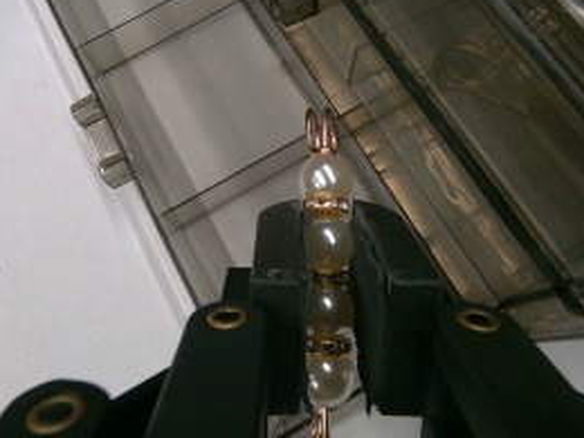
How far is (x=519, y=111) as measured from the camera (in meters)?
0.081

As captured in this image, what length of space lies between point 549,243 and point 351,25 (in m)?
0.068

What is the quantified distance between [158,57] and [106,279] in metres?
0.088

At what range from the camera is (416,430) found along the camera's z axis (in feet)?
0.494

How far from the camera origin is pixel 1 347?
160 mm

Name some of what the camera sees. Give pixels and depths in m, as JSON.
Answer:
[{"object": "bead pin", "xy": [324, 272], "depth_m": 0.088}]

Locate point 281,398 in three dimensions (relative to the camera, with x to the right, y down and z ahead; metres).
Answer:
(-0.002, 0.026, 0.071)

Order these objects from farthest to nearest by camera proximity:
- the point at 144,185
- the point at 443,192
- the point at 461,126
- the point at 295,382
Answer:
the point at 144,185, the point at 443,192, the point at 461,126, the point at 295,382

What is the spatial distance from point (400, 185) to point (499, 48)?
6.8cm

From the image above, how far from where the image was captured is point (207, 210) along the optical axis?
0.555 ft

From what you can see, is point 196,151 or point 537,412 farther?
point 196,151

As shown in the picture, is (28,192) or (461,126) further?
(28,192)

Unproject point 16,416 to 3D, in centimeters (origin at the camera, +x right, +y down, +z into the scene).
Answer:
(-3.0, 2.2, 5.3)

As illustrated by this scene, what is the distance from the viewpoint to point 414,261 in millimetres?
72

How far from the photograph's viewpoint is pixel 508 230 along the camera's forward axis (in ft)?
0.332

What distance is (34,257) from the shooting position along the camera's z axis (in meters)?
0.168

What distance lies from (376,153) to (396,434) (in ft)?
0.291

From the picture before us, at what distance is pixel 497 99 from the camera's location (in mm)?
84
